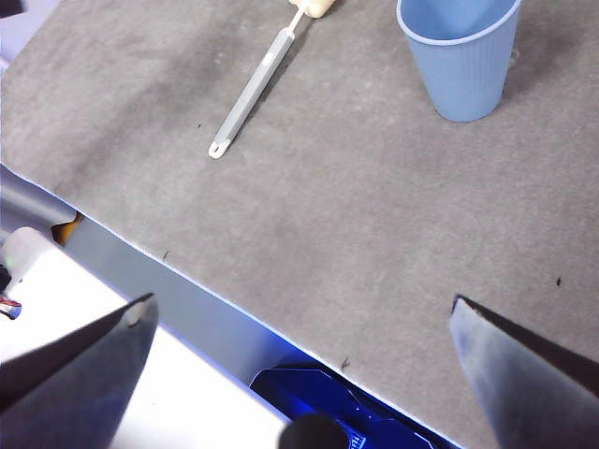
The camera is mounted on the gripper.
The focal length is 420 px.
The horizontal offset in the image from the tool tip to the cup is 0.117 m to the right.
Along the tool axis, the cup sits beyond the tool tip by 0.200 m.
